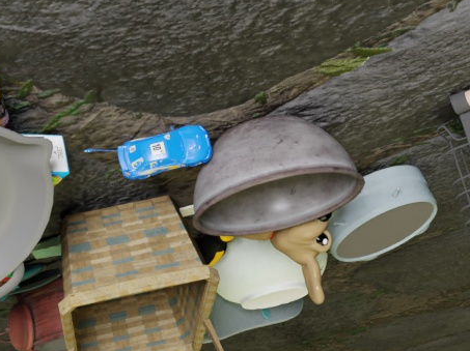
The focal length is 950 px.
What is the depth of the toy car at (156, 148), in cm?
74.5
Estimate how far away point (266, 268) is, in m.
1.092
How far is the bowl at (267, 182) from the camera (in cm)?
80.2
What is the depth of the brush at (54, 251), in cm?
96.8
